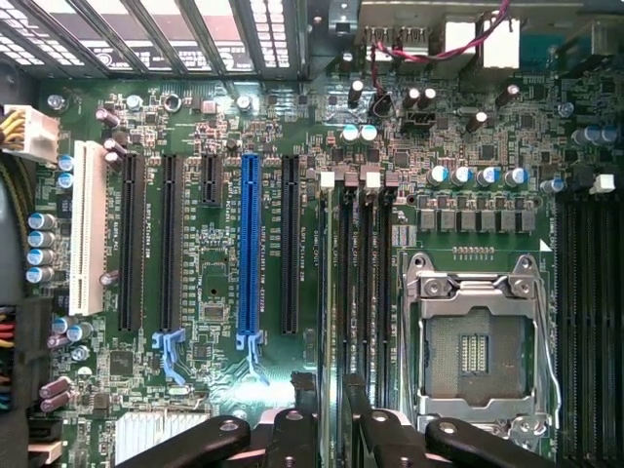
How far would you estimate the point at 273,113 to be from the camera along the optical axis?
8.01 inches

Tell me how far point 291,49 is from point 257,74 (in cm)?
3.1

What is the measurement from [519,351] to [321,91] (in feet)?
0.560

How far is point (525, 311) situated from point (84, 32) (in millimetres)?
242

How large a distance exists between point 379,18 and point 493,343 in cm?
17.1

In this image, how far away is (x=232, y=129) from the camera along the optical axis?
20.3 centimetres

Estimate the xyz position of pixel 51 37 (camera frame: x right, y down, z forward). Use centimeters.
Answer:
(-11.4, -8.8, 16.6)

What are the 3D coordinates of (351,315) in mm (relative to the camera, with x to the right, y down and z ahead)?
(21, 40, 198)

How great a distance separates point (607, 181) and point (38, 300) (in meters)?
0.284

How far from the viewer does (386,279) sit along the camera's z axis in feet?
0.650

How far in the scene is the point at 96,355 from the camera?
0.199 meters

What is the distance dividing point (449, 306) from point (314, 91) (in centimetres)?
13.2

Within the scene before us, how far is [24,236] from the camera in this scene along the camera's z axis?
7.77 inches

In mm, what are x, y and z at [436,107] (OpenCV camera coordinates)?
(67, -70, 203)

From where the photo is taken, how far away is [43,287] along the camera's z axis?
0.199 m

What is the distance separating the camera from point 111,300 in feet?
0.655

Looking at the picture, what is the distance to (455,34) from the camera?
176 millimetres

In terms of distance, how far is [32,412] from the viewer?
0.196 meters
